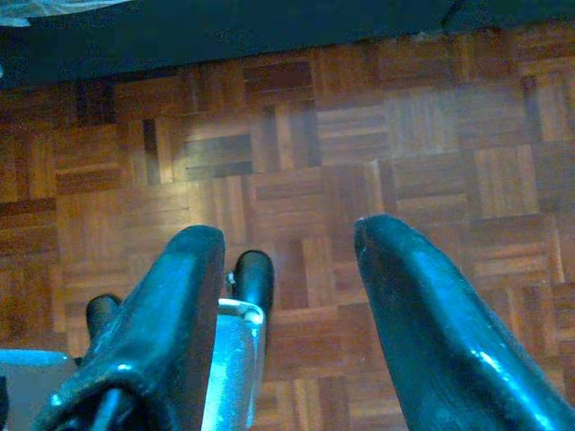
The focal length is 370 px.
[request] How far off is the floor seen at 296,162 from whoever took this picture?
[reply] Roughly 66.9 cm
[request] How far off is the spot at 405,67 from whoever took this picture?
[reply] Roughly 66.7 cm
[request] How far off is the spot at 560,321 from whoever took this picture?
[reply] Roughly 66.7 cm
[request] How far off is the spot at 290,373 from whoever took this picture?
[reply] Roughly 67.0 cm
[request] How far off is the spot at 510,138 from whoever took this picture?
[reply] Roughly 66.7 cm
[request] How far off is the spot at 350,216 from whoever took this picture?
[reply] Roughly 66.7 cm
